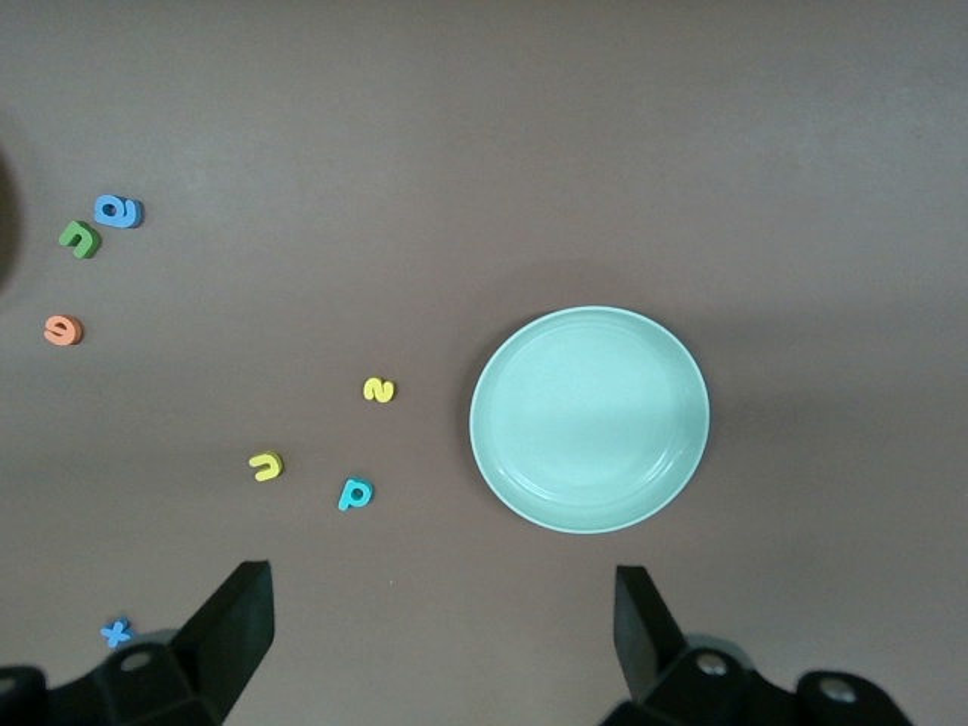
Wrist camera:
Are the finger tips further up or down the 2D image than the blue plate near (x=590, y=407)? Down.
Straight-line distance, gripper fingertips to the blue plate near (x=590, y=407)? 35.5 centimeters.
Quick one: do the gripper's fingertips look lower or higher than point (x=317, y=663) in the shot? Higher.
